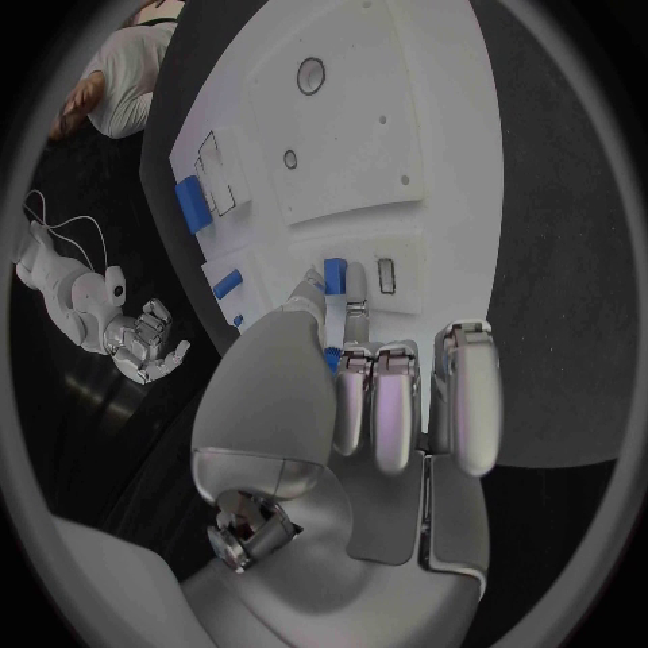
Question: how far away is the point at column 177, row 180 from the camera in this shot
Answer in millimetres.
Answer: Around 206mm

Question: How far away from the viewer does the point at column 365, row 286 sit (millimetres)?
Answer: Around 134mm

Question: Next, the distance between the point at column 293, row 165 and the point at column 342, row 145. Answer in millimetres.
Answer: Around 42mm

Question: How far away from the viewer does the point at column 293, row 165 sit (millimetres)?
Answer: Around 118mm

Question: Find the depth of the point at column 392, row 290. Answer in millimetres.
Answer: Around 133mm

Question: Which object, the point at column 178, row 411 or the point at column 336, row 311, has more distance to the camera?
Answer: The point at column 178, row 411

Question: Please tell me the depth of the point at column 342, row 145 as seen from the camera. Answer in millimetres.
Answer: Around 95mm

